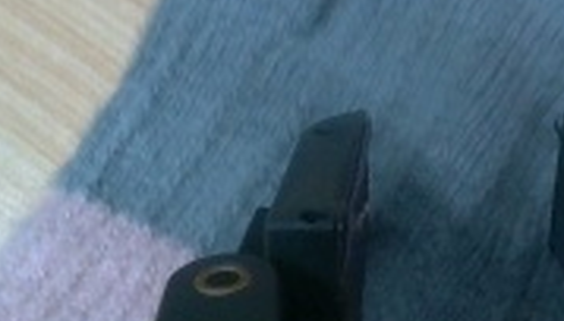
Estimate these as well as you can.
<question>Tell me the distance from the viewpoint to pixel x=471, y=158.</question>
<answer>The distance between the lens and pixel x=471, y=158 is 9.8 cm.</answer>
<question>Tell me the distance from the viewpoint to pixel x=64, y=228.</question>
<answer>The distance between the lens and pixel x=64, y=228 is 13.3 cm.</answer>
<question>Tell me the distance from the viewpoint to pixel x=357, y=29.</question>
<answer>The distance between the lens and pixel x=357, y=29 is 11.3 cm.</answer>
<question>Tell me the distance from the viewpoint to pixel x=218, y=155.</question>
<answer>The distance between the lens and pixel x=218, y=155 is 10.8 cm.</answer>
